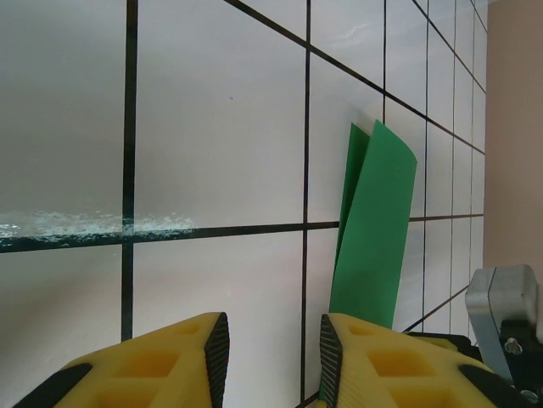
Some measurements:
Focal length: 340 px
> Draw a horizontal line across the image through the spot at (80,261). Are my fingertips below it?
Yes.
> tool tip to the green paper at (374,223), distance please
Close to 172 mm.
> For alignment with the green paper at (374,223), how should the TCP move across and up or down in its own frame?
Move the gripper 75 mm to the right and 49 mm down.
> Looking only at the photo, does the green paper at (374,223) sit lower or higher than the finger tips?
In the photo, the green paper at (374,223) appears higher than the finger tips.
